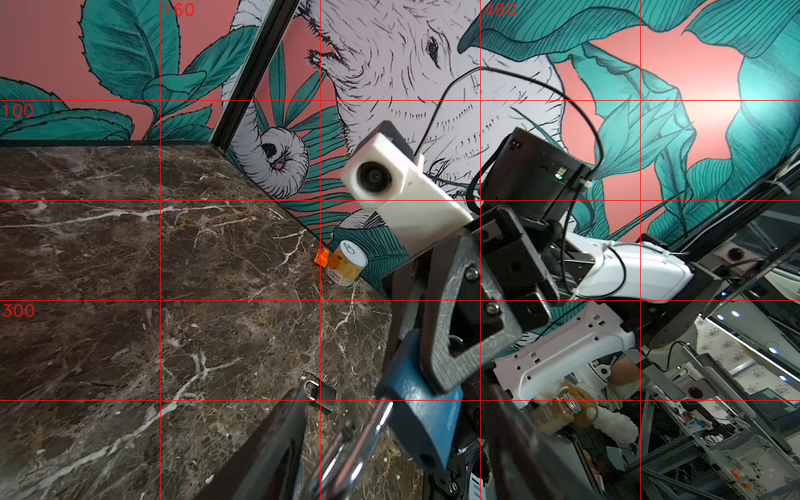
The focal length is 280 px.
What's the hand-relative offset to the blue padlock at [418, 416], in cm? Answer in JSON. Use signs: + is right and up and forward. {"right_cm": 1.0, "up_cm": -1.0, "forward_cm": 0.2}
